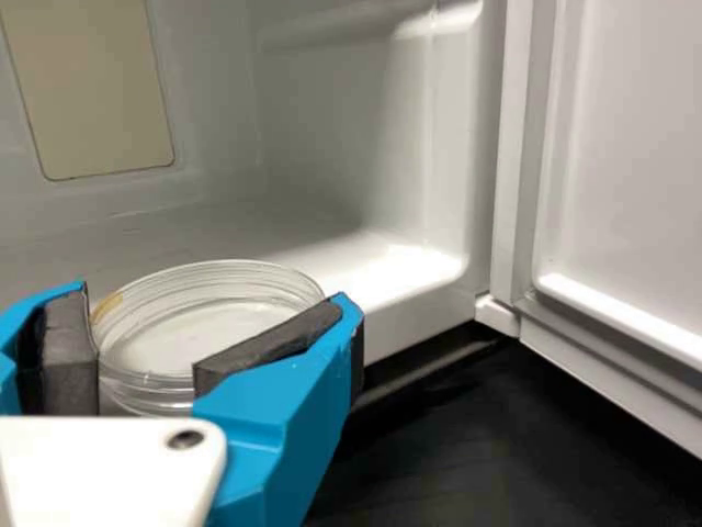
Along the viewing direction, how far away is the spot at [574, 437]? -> around 24.8 cm
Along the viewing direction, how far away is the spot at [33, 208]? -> around 38.3 cm
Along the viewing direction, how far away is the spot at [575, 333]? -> around 22.3 cm
